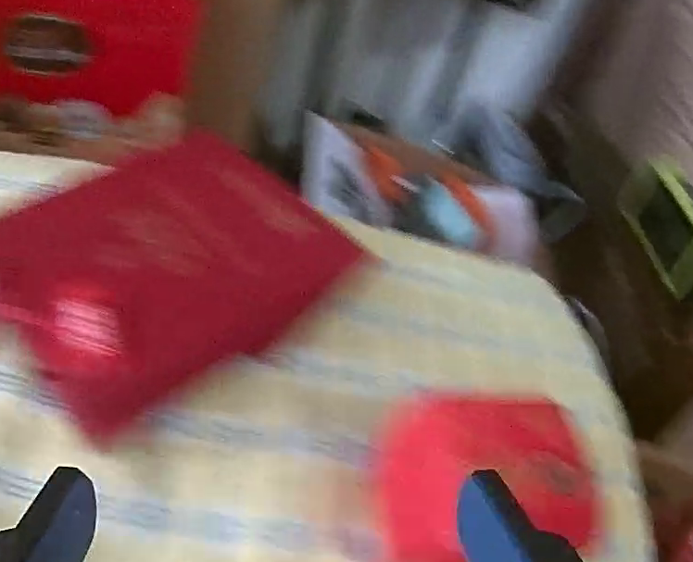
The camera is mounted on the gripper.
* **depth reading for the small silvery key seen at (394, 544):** not in view
* **the spot at (18, 21) / the small red box seen at (436, 473) distance:** 57.3 centimeters
* **flat red gift bag visible:** yes
* **lens-to-spot at (210, 319) distance:** 23.8 centimeters
